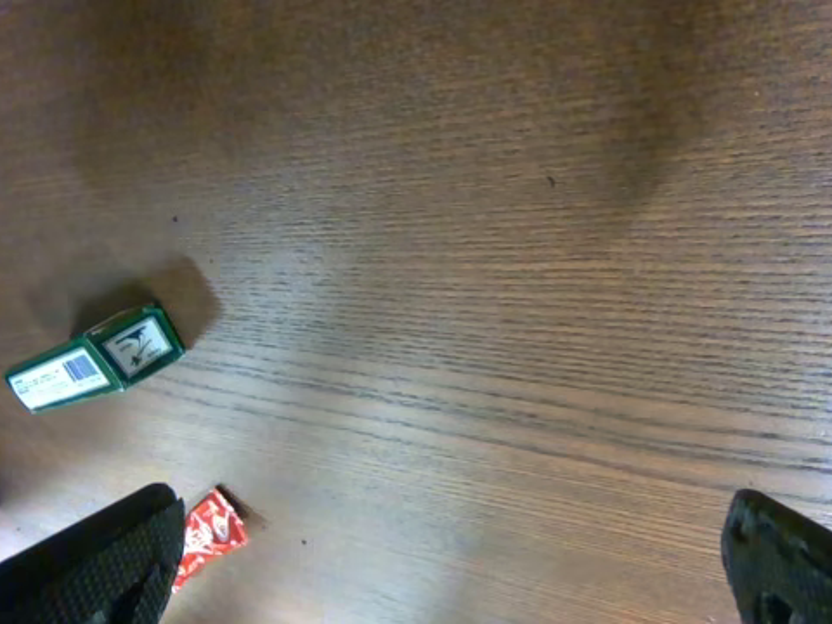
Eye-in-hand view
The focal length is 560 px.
Looking at the image, how far left or right of the fingertips is the green box @ (x=130, y=345)?
(A) 13.0 cm to the left
(B) 13.0 cm to the right
A
Align with the barcode @ (x=80, y=366): left or right?
(A) right
(B) left
B
Tool tip moves 30 cm along its heading. Still short of the green box @ (x=130, y=345) afterwards?
(A) No
(B) Yes
A
